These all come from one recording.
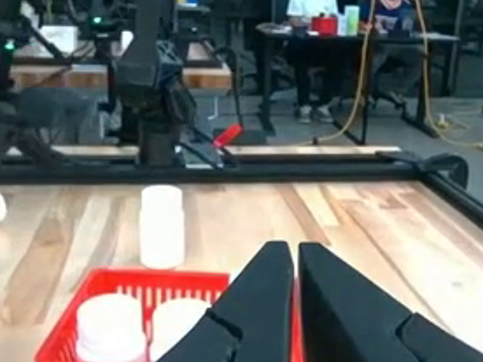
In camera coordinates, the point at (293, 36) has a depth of 11.9 ft.
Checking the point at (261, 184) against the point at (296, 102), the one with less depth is the point at (261, 184).
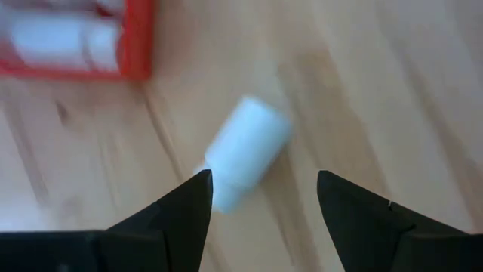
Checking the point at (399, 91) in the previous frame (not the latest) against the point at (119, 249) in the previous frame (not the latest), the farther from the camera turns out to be the point at (399, 91) in the previous frame (not the latest).
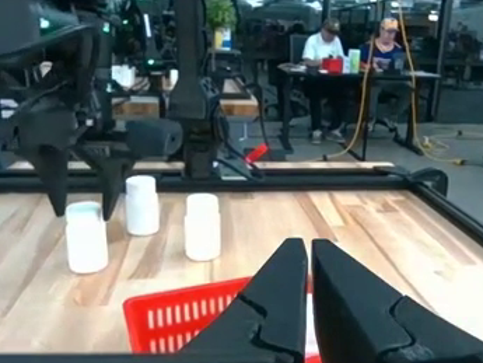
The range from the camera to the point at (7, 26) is 1.2 ft.
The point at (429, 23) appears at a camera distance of 14.0 ft.
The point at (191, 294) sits 1.2 ft from the camera.
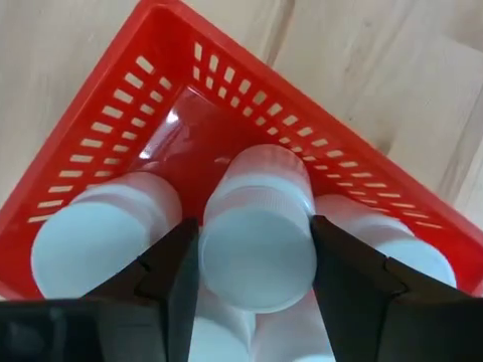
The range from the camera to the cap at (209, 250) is 0.3 ft.
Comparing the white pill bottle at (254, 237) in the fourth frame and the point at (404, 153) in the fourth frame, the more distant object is the point at (404, 153) in the fourth frame.
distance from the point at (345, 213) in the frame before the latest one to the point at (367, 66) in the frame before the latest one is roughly 10.7 ft
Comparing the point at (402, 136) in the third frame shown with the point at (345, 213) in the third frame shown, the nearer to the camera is the point at (345, 213) in the third frame shown.
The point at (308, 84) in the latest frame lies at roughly 0.5 ft from the camera.
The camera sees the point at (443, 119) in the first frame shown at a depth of 14.5 ft.
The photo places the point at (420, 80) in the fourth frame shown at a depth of 0.5 ft.
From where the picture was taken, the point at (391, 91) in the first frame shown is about 13.8 ft away.
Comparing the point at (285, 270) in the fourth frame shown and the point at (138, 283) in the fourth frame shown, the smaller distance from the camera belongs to the point at (138, 283) in the fourth frame shown.
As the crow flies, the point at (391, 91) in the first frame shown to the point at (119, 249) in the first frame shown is 12.9 ft.
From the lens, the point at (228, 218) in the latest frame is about 0.3 ft away.
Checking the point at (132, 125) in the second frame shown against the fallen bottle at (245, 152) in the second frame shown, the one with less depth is the fallen bottle at (245, 152) in the second frame shown.
